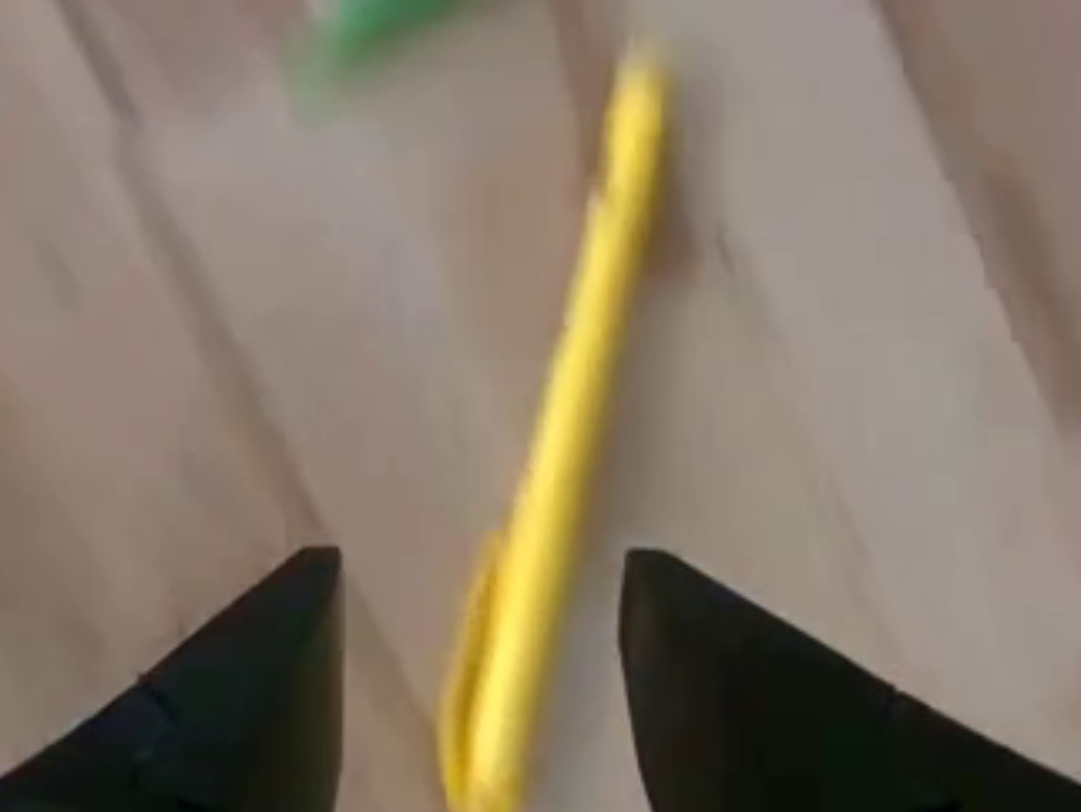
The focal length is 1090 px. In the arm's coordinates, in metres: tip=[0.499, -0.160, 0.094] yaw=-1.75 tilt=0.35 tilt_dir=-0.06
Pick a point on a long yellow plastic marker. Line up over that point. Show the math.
Long yellow plastic marker: pixel (515, 598)
Going straight down, the gripper lands at: (480, 528)
Error right in the picture ≈ 0.006 m
Error up in the picture ≈ -0.011 m
Picture right, in the arm's axes = (cos(yaw), sin(yaw)) = (cos(-1.75), sin(-1.75)) = (-0.178, -0.984)
Picture up, in the arm's axes = (-sin(yaw), cos(yaw)) = (0.984, -0.178)
Move = error right × picture right + error up × picture up = 0.006 × (-0.178, -0.984) + (-0.011) × (0.984, -0.178) = (-0.012, -0.004) m
Target = tip + move = (0.499, -0.160) + (-0.012, -0.004) = (0.487, -0.164) m
Distance to move = √((-0.012)² + (-0.004)²) = 0.013 m
Lined up to begin with (within 0.02 m)? 0.013 < 0.02, so yes
